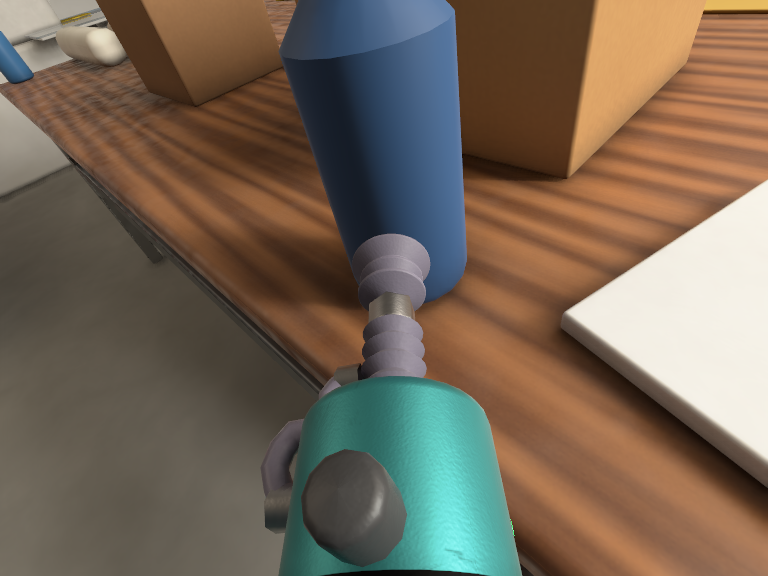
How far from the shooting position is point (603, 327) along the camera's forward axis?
22.9cm

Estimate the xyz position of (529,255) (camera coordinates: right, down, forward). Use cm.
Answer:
(11.4, -2.5, 30.4)

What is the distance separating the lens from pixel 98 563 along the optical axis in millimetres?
1023

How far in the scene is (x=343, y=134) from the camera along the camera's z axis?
0.635 feet

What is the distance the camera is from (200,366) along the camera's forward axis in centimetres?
143.4

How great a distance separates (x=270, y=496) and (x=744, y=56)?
0.686 metres

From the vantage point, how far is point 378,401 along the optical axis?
6.8 centimetres

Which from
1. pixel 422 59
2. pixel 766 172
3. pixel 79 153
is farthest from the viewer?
pixel 79 153

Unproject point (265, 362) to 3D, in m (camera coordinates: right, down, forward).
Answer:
(-0.423, 0.266, 1.390)

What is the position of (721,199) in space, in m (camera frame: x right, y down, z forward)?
(0.267, -0.070, 0.308)

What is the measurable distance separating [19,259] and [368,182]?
2959 millimetres

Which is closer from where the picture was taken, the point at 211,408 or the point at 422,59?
the point at 422,59

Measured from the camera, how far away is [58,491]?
1.189 m

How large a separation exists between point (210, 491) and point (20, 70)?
60.20 inches

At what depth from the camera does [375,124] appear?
187mm

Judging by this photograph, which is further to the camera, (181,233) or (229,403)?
(229,403)

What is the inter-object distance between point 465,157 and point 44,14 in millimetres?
3930

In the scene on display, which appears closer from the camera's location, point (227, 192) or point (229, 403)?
point (227, 192)

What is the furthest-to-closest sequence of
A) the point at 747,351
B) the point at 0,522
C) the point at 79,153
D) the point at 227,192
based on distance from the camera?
1. the point at 0,522
2. the point at 79,153
3. the point at 227,192
4. the point at 747,351

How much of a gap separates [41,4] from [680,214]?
414.0cm

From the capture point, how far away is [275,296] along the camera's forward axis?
12.86 inches

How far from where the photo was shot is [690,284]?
0.239 metres

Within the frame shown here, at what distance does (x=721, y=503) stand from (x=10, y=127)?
164.67 inches
